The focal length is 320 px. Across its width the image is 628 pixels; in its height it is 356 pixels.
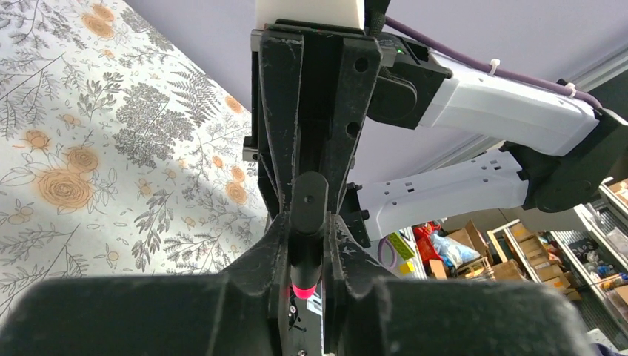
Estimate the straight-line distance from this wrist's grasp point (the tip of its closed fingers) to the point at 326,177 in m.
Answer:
0.03

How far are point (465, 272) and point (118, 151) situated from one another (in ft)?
12.01

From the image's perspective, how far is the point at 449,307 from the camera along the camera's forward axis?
32 millimetres

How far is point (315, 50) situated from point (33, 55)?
0.36 metres

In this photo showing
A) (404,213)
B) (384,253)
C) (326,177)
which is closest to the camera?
(326,177)

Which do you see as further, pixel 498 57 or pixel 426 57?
pixel 498 57

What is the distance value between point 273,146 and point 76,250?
0.23 metres

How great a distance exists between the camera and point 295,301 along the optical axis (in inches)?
17.53

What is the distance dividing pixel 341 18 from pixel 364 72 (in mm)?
34

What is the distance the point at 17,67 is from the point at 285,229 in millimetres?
385

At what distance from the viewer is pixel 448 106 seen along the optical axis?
28.5cm

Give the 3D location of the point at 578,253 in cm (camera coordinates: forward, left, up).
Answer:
(335.8, -280.9, -76.6)

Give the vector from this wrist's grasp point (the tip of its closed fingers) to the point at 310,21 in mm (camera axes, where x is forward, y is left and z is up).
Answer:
(20, 0, 104)

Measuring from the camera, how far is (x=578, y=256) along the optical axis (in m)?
3.35

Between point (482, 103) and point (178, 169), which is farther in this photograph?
point (178, 169)

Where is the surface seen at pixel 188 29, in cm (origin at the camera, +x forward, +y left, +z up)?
(57.4, 23.1, 27.6)

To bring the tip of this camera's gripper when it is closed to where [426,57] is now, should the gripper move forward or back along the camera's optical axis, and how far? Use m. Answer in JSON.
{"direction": "forward", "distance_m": 0.132}

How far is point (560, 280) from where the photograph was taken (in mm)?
3308

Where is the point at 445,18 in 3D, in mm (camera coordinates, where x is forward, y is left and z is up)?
(558, -230, 287)

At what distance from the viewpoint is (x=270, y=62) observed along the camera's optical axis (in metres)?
0.15

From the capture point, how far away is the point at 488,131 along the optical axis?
317mm

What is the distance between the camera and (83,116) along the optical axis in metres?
0.35

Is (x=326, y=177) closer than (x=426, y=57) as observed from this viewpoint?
Yes

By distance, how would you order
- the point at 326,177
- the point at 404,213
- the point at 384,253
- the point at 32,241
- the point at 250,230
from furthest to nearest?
the point at 384,253 → the point at 250,230 → the point at 404,213 → the point at 32,241 → the point at 326,177

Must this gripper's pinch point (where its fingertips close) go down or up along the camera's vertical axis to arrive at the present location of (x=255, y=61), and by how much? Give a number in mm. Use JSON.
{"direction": "up", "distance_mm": 87}

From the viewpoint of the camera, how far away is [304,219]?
106 millimetres

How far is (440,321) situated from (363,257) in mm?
59
